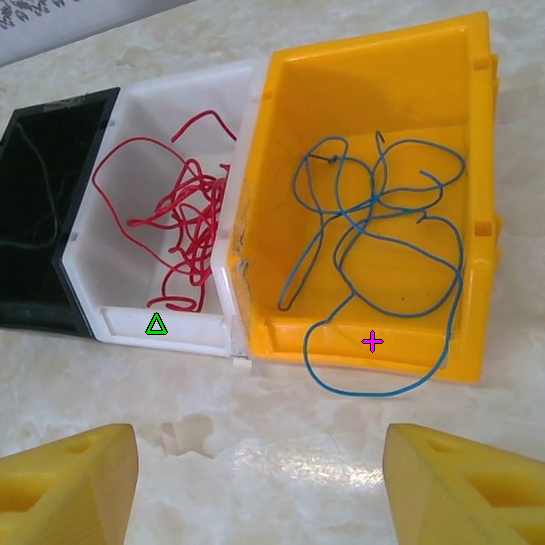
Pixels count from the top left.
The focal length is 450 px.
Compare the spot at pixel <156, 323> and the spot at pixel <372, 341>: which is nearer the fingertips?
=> The spot at pixel <372, 341>.
